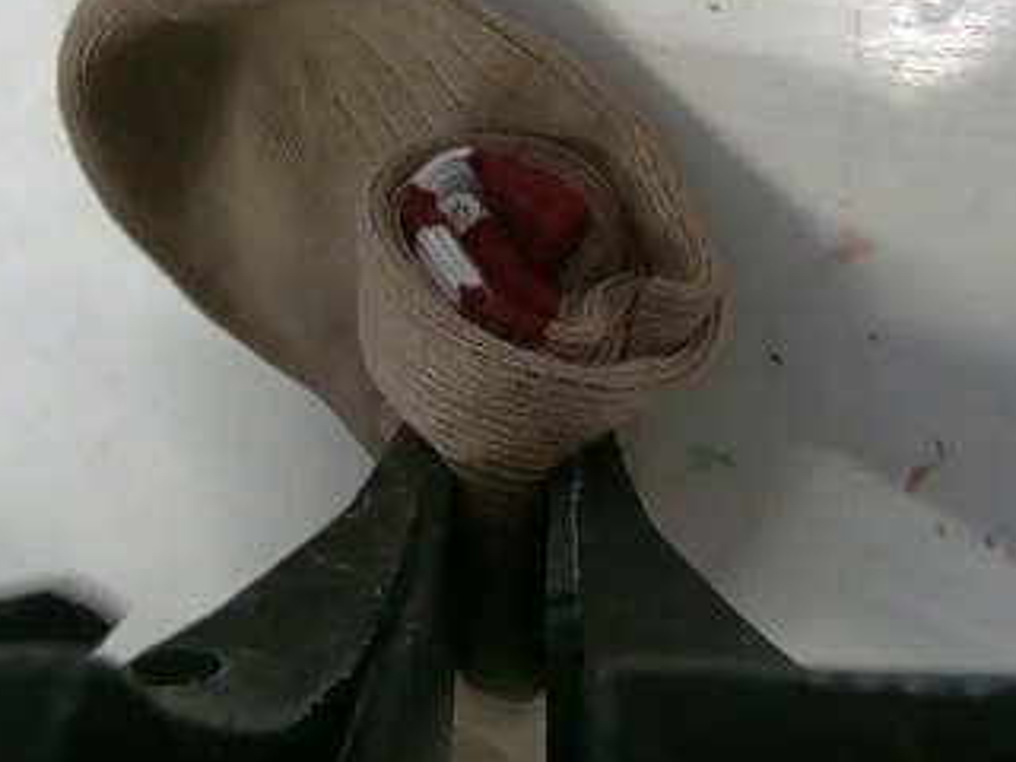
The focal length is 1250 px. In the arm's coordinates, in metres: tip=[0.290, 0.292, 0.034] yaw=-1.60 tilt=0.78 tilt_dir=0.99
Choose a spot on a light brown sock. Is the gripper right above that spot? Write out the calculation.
Light brown sock: pixel (261, 68)
Spot straight below the gripper: (636, 357)
Offset right in the picture ≈ -0.056 m
Offset up in the picture ≈ 0.031 m
Picture right, in the arm's axes = (cos(yaw), sin(yaw)) = (cos(-1.60), sin(-1.60)) = (-0.029, -1.000)
Picture up, in the arm's axes = (-sin(yaw), cos(yaw)) = (1.000, -0.029)
Move = offset right × picture right + offset up × picture up = -0.056 × (-0.029, -1.000) + 0.031 × (1.000, -0.029) = (0.033, 0.055) m
Target = tip + move = (0.290, 0.292) + (0.033, 0.055) = (0.323, 0.347) m
Length of the move = √(0.033² + 0.055²) = 0.064 m
Lined up (within 0.02 m)? 0.064 ≥ 0.02, so no
